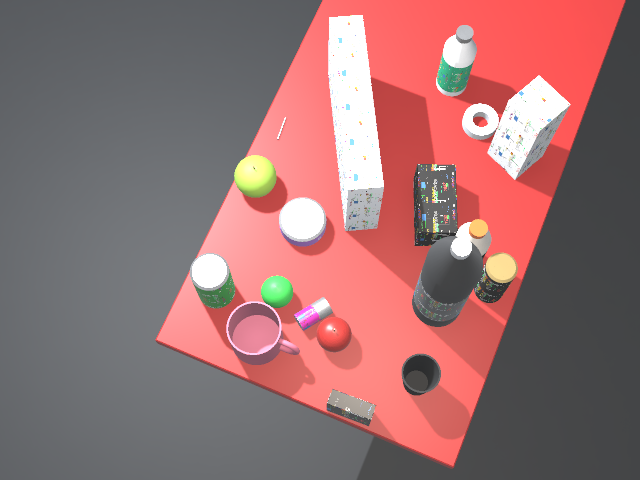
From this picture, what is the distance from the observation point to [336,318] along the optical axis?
5.246ft

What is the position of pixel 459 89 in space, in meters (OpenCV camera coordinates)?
(0.264, -0.285, 1.769)

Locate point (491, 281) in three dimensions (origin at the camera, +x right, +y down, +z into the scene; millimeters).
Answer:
(283, 69, 1544)

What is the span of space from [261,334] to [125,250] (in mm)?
1086

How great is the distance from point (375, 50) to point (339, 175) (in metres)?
0.280

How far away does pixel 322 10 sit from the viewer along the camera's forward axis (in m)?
1.852

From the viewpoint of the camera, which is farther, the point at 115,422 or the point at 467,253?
the point at 115,422

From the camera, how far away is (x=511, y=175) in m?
1.731

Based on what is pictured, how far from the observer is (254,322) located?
1640mm

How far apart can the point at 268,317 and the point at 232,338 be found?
0.073 metres

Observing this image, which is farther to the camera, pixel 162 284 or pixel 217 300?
pixel 162 284

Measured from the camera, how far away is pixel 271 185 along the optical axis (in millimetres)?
1681

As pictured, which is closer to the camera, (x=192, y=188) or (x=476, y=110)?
(x=476, y=110)

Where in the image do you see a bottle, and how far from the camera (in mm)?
(446, 280), 1412 mm

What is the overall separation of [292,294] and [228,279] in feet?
0.425

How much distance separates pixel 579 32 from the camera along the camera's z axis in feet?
6.023

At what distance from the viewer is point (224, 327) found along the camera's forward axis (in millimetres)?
1641

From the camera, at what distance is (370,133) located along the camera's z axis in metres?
1.544
